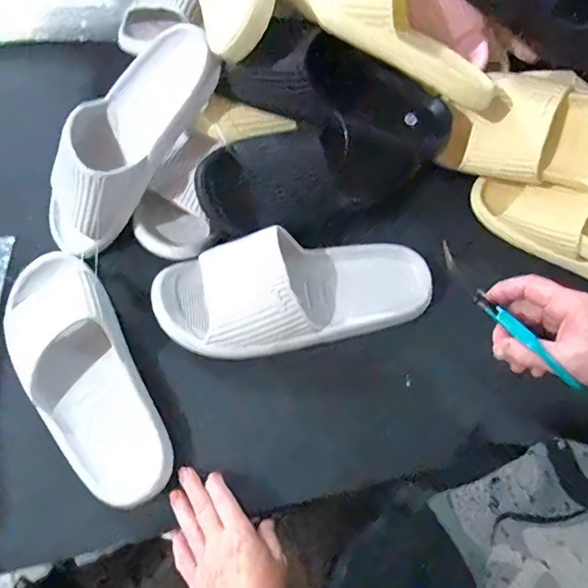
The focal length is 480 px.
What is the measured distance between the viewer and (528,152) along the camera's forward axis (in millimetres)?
500

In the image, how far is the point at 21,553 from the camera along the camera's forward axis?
0.478 metres

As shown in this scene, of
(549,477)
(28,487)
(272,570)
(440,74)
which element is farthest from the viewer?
(28,487)

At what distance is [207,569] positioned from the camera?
405 mm

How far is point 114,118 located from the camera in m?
0.510

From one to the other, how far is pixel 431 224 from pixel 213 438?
0.343 meters

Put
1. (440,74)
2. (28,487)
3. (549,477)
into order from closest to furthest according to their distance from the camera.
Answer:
1. (549,477)
2. (440,74)
3. (28,487)

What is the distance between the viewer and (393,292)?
0.532 metres

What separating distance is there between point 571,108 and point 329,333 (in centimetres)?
33.7

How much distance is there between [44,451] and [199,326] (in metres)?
0.223

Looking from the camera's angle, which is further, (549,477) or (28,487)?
(28,487)

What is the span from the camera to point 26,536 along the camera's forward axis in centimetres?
48.7

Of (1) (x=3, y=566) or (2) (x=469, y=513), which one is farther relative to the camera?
(1) (x=3, y=566)

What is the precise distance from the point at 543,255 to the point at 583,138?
0.424ft

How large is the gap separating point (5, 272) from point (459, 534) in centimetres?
51.8

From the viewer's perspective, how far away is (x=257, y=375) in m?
0.533

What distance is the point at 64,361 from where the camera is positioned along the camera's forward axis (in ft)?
1.636

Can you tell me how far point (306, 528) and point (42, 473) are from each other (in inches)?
11.48

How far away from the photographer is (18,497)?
496 mm

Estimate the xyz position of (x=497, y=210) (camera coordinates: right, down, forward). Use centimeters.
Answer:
(23.6, -9.7, 56.0)

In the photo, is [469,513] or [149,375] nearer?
[469,513]

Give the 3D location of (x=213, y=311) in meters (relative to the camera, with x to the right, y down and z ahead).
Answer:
(-0.082, 0.018, 0.496)

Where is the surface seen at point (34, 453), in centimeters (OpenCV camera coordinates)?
(-27.9, 17.1, 51.9)
